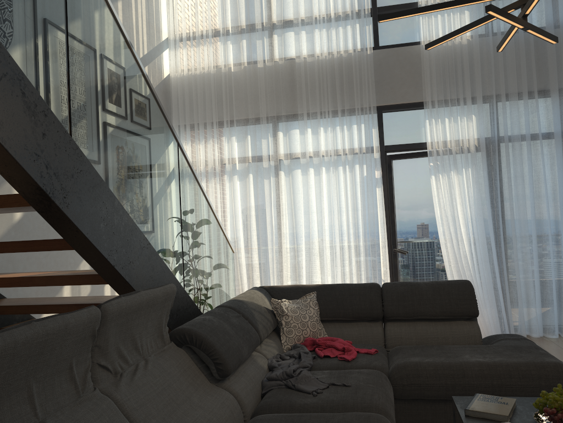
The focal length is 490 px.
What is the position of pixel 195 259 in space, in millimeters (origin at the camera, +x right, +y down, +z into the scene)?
(-544, 301, 3083)

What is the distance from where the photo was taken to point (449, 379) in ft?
8.80

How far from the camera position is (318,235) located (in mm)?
5233

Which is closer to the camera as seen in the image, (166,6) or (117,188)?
(117,188)

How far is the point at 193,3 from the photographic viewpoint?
18.4 feet

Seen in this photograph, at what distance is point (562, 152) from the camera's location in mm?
4815

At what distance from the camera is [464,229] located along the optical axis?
4863mm

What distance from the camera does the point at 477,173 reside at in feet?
16.0

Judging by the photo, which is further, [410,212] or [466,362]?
[410,212]

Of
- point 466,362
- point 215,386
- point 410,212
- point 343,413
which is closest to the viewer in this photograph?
point 343,413

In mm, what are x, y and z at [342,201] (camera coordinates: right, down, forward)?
(668, -111, 5316)

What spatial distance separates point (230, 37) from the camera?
17.8ft

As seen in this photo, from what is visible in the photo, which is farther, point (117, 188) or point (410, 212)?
point (410, 212)

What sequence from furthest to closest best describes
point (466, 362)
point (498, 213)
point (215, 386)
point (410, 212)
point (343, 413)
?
point (410, 212) → point (498, 213) → point (466, 362) → point (215, 386) → point (343, 413)

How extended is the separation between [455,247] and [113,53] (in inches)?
149

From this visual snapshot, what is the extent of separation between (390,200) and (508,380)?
309cm

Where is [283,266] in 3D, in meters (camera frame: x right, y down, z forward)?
(0.03, 0.60, 5.34)

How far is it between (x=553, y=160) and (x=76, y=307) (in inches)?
179

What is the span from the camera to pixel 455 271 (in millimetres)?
4769

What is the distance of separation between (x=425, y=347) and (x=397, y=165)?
2.84 metres

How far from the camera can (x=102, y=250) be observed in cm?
197

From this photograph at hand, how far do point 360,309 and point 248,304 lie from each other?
86cm

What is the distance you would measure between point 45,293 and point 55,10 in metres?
2.21
